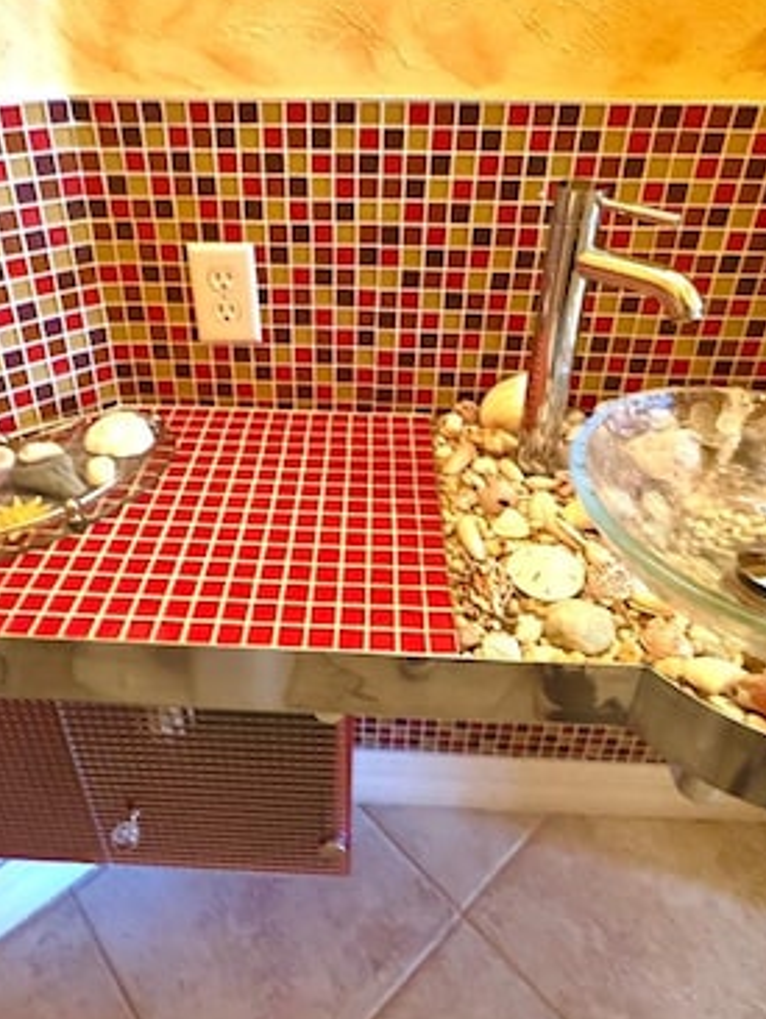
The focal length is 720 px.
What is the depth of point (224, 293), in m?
0.894
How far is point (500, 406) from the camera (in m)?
0.896
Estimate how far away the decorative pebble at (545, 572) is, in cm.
71.8
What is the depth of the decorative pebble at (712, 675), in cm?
63.2
